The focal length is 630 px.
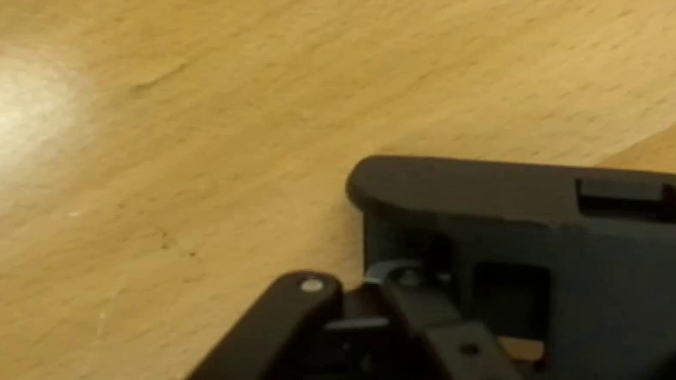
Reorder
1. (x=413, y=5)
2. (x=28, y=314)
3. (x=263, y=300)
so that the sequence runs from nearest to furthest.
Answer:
(x=263, y=300) < (x=413, y=5) < (x=28, y=314)

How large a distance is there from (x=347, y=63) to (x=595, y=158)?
0.244 ft

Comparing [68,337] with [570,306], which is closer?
[570,306]

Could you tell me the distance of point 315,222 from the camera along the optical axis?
0.179 meters

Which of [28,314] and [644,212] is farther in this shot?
[28,314]

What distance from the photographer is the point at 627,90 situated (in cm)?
16.7

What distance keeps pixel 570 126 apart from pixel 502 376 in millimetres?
101

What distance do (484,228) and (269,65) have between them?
2.86 inches

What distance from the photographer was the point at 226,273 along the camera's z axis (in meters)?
0.183

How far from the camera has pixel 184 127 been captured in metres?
0.171

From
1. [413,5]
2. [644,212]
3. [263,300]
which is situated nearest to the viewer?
[263,300]

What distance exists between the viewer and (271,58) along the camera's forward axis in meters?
0.165

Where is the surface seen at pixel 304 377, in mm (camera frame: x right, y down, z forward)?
(-6, 33, 116)

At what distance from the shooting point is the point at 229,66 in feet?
0.544

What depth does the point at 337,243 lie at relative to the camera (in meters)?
0.181

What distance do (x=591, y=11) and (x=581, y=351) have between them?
89 mm

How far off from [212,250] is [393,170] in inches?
2.35

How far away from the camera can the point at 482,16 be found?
16.2 cm

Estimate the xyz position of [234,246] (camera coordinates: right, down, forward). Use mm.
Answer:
(-28, 15, 181)

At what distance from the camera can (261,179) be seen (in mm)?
175

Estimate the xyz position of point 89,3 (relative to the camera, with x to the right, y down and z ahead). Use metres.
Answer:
(-0.061, -0.046, 0.162)

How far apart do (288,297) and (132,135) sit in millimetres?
77
